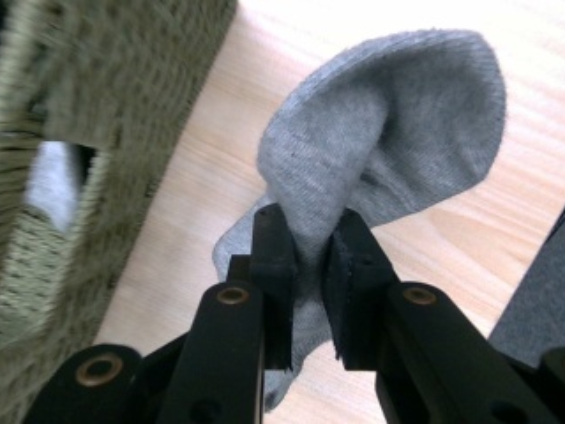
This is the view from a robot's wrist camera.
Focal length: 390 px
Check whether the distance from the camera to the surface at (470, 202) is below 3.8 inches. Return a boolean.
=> False
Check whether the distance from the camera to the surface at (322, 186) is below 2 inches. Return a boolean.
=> False
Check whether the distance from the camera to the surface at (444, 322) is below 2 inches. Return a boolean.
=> False
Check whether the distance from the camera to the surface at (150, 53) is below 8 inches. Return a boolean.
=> True
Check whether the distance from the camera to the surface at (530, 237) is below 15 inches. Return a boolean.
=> True
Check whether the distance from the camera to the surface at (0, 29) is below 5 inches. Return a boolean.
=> False
